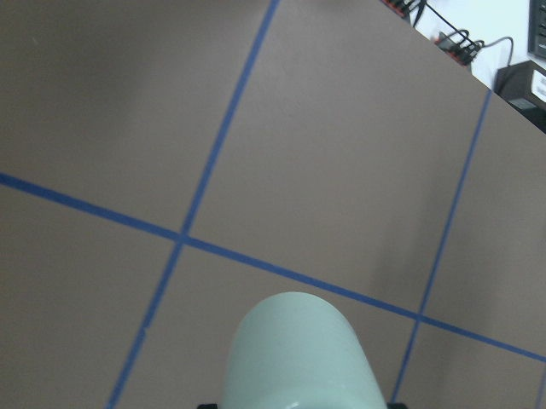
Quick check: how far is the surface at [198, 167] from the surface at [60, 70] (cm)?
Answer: roughly 15.9 cm
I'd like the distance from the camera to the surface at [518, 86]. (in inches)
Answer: Looks like 30.9 in.
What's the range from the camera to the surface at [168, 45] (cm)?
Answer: Depth: 41.6 cm.
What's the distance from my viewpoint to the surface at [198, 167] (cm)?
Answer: 43.5 cm.
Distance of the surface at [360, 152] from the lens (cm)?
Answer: 53.7 cm, roughly.
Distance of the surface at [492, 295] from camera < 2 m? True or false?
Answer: true
